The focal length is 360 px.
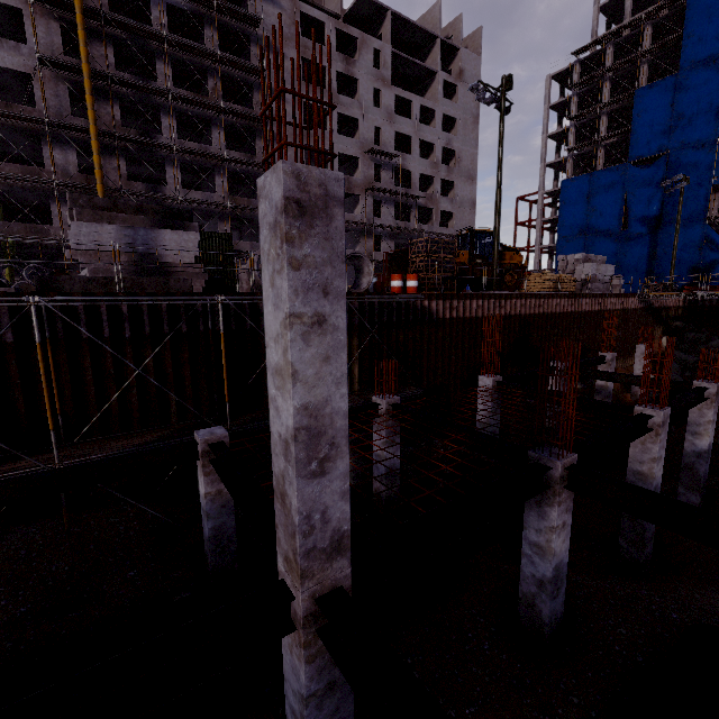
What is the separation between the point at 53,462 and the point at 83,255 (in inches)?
291

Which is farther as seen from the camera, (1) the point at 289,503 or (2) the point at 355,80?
(2) the point at 355,80

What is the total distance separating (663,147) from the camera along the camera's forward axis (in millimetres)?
41188

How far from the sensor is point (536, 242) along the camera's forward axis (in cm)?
5612

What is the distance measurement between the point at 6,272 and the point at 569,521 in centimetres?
3624

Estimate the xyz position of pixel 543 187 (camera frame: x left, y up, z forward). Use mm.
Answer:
(-27926, 26218, 54656)

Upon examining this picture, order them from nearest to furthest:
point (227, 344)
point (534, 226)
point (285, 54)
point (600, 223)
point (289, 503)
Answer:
point (289, 503) < point (227, 344) < point (285, 54) < point (600, 223) < point (534, 226)

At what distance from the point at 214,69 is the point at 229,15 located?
4678mm

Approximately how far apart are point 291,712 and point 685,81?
61.0m

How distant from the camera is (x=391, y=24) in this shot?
4294 cm

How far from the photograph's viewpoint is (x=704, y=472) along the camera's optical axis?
12469 millimetres

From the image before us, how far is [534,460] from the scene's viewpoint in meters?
6.75

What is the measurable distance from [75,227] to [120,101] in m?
26.7

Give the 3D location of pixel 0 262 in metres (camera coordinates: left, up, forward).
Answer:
(25.62, 6.94, 25.66)

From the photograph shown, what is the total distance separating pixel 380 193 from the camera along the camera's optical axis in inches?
1682

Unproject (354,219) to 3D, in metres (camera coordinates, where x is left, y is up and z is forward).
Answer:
(0.58, 16.13, 41.47)

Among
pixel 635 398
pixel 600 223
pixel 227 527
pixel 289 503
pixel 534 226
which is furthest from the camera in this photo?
pixel 534 226

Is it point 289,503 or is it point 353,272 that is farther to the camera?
point 353,272

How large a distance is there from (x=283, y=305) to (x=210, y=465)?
603 cm

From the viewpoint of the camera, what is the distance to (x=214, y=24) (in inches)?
1228

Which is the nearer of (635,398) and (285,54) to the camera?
(635,398)

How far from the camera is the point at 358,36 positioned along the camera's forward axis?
38938mm

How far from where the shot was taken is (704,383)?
12.1 meters
